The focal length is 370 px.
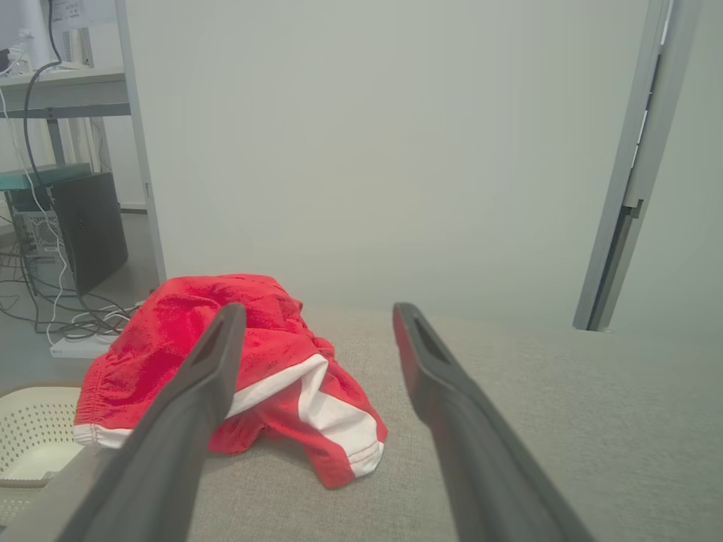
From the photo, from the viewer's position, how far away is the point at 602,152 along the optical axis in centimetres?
68.7

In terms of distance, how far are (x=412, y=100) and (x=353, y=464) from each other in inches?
25.40

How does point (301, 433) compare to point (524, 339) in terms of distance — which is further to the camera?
point (524, 339)

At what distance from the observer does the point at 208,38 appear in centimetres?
71.6

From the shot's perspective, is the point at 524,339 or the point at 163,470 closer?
the point at 163,470

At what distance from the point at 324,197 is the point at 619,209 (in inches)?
22.01

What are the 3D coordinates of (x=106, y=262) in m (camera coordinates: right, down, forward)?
(-1.221, -0.045, 1.656)

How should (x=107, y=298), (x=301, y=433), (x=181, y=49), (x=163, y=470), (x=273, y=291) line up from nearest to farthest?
(x=163, y=470)
(x=301, y=433)
(x=273, y=291)
(x=181, y=49)
(x=107, y=298)

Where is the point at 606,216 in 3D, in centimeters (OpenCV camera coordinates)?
(45.2, -10.1, 72.3)

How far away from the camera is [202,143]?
2.587ft

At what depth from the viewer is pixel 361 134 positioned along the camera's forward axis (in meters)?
0.736

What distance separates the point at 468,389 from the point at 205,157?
2.807 ft

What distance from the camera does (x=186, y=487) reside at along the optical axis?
62mm

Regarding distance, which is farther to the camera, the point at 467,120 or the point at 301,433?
the point at 467,120

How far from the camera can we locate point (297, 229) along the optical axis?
0.822 meters

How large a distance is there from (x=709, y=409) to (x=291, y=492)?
1.208 feet

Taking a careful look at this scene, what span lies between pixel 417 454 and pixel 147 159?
0.855 m

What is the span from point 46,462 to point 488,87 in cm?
111.1

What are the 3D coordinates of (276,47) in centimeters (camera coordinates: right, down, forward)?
(-16.4, -42.9, 70.6)

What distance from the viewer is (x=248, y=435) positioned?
27.2 centimetres

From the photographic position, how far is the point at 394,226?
2.578 ft

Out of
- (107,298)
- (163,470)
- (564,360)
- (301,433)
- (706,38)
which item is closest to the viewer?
(163,470)

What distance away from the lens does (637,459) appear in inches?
10.96
